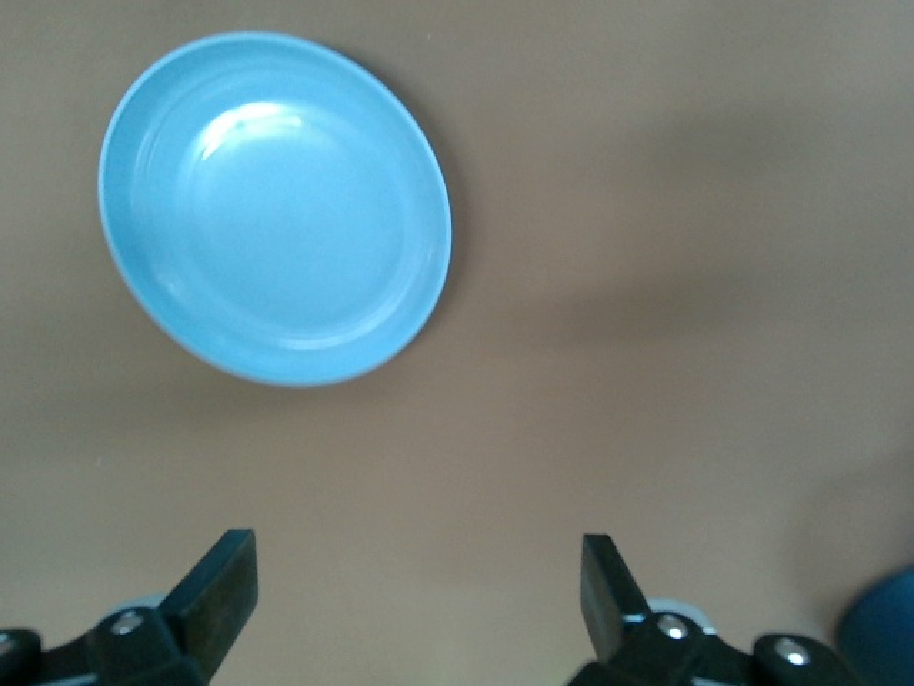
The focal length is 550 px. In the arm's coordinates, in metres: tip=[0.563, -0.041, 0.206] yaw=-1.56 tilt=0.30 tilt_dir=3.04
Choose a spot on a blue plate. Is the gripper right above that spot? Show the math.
Blue plate: at (273, 207)
Spot straight below the gripper: (451, 307)
Offset right in the image ≈ -0.103 m
Offset up in the image ≈ 0.065 m
Image right, in the arm's axes = (cos(yaw), sin(yaw)) = (cos(-1.56), sin(-1.56)) = (0.011, -1.000)
Image up, in the arm's axes = (-sin(yaw), cos(yaw)) = (1.000, 0.011)
Move = offset right * image right + offset up * image up = -0.103 * (0.011, -1.000) + 0.065 * (1.000, 0.011) = (0.064, 0.104) m
New position = tip + move = (0.563, -0.041) + (0.064, 0.104) = (0.627, 0.063) m
Distance to move = sqrt(0.064^2 + 0.104^2) = 0.122 m
Lined up (within 0.02 m)? 0.122 >= 0.02, so no
